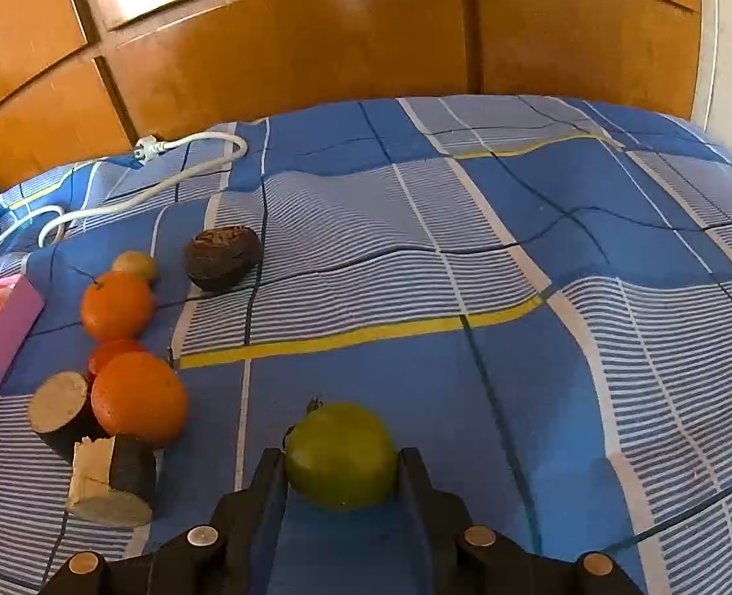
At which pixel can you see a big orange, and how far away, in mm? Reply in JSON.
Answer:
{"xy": [139, 397], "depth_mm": 121}

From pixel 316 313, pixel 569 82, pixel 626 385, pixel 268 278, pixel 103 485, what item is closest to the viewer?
pixel 103 485

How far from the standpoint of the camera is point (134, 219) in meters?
0.262

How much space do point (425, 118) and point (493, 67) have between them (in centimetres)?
14.8

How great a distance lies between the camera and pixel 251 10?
0.322 m

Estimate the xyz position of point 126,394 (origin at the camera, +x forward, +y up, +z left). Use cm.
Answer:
(12.0, -3.2, 8.3)

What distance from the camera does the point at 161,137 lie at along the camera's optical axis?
393 millimetres

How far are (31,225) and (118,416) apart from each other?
1.284 feet

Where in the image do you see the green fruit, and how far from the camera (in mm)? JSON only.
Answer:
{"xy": [342, 457], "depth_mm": 103}

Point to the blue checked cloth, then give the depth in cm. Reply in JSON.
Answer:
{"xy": [578, 353], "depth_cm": 13.3}

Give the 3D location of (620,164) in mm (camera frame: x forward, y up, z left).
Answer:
(253, 108, -195)

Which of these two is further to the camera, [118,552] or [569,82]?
[569,82]

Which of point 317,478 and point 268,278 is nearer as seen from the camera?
point 317,478

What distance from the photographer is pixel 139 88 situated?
349 mm

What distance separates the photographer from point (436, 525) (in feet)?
0.258

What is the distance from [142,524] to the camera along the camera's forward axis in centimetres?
11.0

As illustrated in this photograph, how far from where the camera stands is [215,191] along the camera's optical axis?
0.279 meters

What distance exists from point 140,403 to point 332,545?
0.080m

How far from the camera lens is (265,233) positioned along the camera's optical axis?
0.234 m

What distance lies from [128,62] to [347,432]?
1.455 feet
